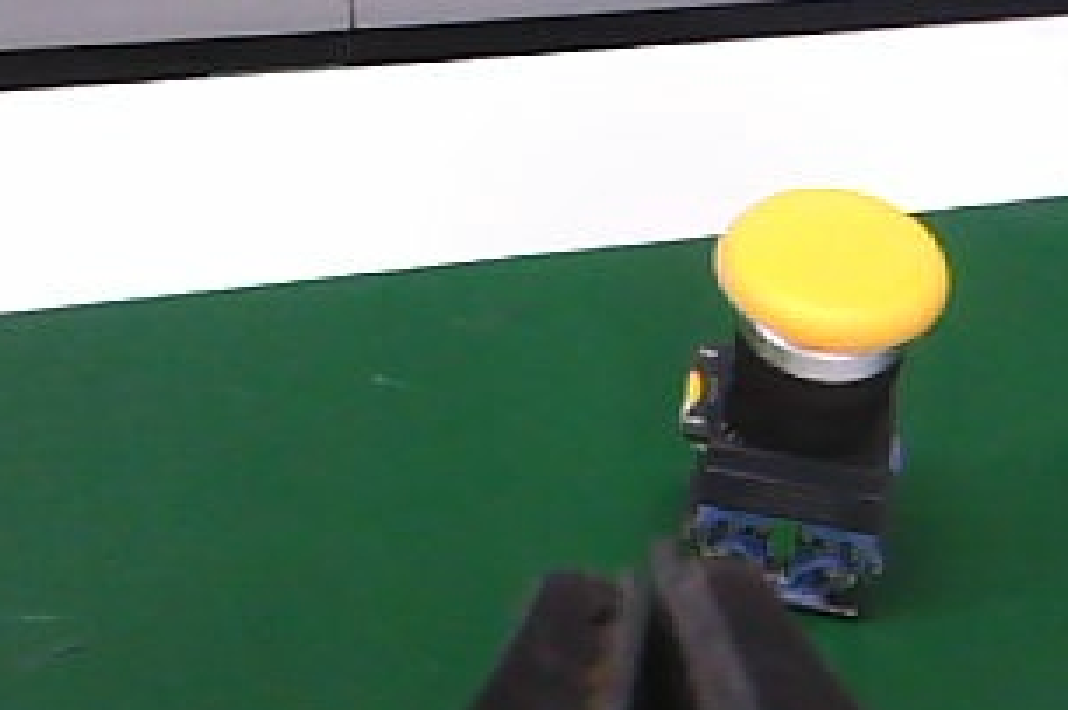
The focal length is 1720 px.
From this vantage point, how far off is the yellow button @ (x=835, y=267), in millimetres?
288 millimetres
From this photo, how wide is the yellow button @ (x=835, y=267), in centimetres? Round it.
4 centimetres
